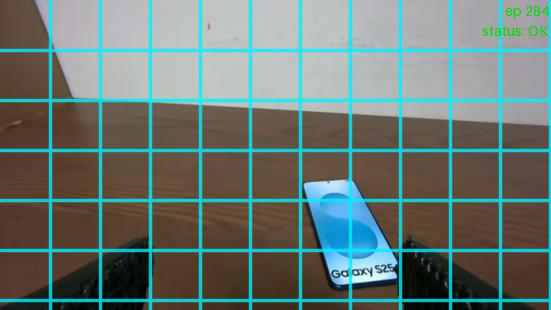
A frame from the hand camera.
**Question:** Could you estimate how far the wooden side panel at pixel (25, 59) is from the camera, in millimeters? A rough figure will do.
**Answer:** 544 millimetres

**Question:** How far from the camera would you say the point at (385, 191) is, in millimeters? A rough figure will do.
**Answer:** 387 millimetres

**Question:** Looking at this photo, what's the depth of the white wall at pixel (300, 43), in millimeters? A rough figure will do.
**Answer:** 547 millimetres

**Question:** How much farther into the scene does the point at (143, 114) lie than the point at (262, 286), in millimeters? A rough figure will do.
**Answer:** 321 millimetres

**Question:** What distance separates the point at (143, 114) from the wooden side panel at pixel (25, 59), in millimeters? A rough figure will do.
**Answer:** 240 millimetres

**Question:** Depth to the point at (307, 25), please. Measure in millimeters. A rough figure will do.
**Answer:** 530 millimetres

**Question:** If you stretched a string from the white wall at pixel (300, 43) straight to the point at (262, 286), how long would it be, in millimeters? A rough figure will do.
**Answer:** 449 millimetres

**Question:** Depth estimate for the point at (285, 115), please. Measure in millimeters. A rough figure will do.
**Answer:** 595 millimetres

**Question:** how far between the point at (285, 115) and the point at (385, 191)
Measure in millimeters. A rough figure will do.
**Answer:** 280 millimetres

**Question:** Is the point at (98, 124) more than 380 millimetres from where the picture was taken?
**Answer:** yes

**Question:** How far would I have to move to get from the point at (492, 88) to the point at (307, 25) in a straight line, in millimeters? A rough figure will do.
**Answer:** 394 millimetres

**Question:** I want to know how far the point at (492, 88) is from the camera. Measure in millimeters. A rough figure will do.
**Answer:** 560 millimetres

